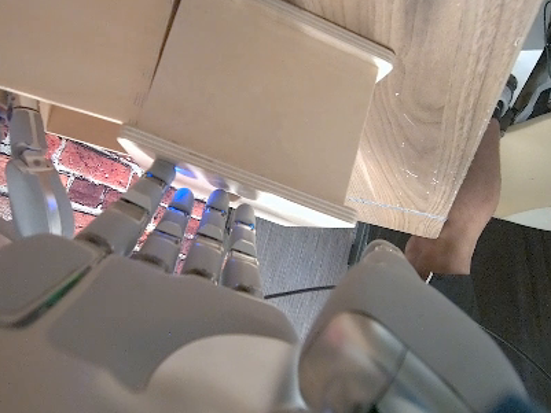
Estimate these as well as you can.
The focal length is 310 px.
So is the spot at pixel 85,196 further from the camera than 1 m, would you say? no
How far does the camera sit from the spot at pixel 107,154? I need it in metres. 0.745
need distance the spot at pixel 81,205 to the spot at pixel 107,154
I need it in metres. 0.134
How much is the distance from the spot at pixel 88,181 to the spot at pixel 85,196? I need it in metres. 0.035
How far is the spot at pixel 88,181 from me, looking through this camera? I need it in metres. 0.709
From the camera, how far is the spot at pixel 81,205? I need it in metres. 0.705
